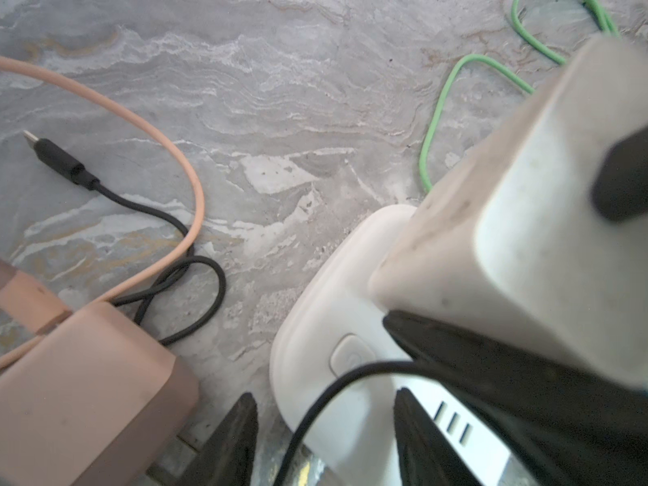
need to line up on the white rounded plastic socket at [333, 335], how much each way
(Unit: cm)
Right 0.4 centimetres; up 1.7 centimetres
Need depth of the white rounded plastic socket at [333, 335] from the camera. (Unit: cm)
9.8 centimetres
